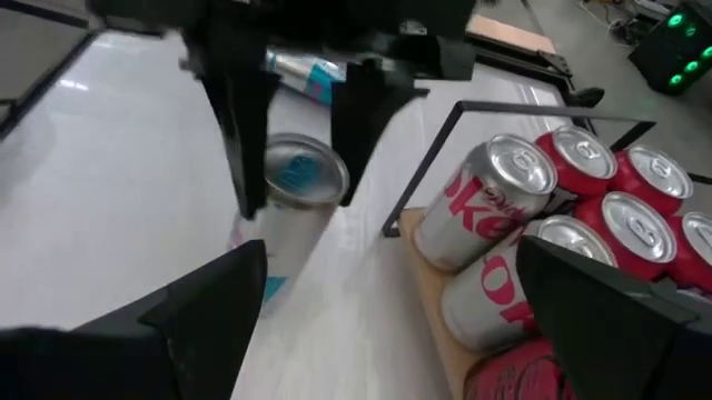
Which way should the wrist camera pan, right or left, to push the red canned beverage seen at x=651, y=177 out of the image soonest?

left

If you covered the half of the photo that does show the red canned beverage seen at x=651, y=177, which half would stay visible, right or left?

left

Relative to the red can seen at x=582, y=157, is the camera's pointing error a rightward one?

no

